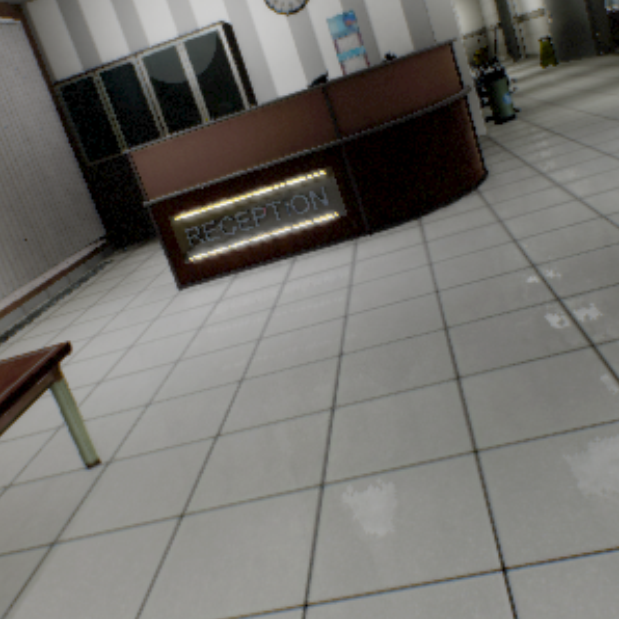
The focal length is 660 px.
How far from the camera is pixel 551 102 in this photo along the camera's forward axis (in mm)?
8625

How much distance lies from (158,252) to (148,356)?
12.1 ft

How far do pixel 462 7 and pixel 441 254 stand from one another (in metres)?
22.7

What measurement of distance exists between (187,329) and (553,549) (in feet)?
9.98

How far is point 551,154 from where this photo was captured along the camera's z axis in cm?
570

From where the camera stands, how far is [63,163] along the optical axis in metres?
7.78

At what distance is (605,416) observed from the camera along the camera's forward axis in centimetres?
208

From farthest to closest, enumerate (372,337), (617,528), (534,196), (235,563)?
(534,196) → (372,337) → (235,563) → (617,528)

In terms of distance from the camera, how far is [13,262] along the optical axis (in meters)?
6.46

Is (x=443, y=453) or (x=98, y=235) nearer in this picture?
(x=443, y=453)

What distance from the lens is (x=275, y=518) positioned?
7.03ft

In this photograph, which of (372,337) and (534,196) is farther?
(534,196)

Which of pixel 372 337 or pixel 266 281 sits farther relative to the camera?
pixel 266 281

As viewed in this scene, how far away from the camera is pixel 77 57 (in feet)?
26.6

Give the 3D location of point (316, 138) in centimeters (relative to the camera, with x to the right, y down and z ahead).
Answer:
(5, -129, 485)

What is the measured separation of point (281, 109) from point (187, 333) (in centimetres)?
181

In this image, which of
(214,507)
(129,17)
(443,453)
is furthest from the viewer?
(129,17)

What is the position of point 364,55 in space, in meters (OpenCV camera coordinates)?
(0.66, -3.08, 7.74)

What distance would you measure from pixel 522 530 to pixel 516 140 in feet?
19.3

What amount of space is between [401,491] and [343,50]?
6.76 meters

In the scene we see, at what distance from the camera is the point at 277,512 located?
85.4 inches

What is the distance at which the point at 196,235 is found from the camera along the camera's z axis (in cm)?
518

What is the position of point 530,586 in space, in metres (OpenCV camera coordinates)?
(0.50, 0.62, 1.59)
